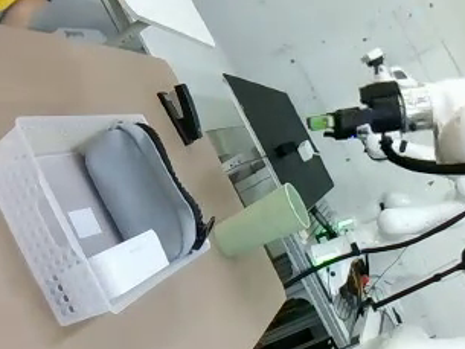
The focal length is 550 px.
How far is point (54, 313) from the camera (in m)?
0.553
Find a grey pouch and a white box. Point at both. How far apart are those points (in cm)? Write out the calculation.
Grey pouch: at (142, 194), depth ≈ 70.1 cm
White box: at (34, 171), depth ≈ 51.0 cm
Gap across the image ≈ 8.7 cm
Depth gap = 70.1 - 51.0 = 19.1 cm
Distance = √(gap across the image² + depth gap²) = √(8.7² + 19.1²) = 21.0 cm
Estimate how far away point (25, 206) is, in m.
0.532
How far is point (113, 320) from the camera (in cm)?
63.5
